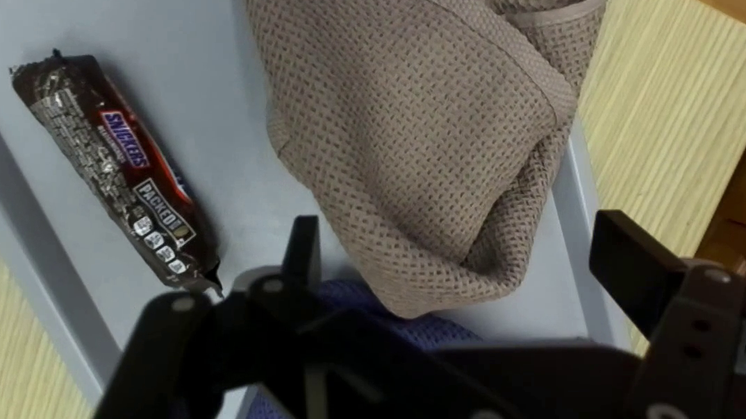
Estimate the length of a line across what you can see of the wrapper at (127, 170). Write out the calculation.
Actual size ≈ 3.5 cm
Edges: (96, 194), (158, 147)
Apparent size = sqrt((158 - 96)^2 + (194 - 147)^2) = 78 px
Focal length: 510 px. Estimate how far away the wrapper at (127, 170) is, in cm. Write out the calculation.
Distance from the camera = focal length * actual size / apparent size = 510 * 3.5 / 78 = 22.9 cm
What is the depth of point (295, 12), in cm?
24.3
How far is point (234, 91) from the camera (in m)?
0.260
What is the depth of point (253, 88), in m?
0.261
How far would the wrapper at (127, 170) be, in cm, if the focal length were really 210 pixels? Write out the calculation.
Distance from the camera = focal length * actual size / apparent size = 210 * 3.5 / 78 = 9.4 cm
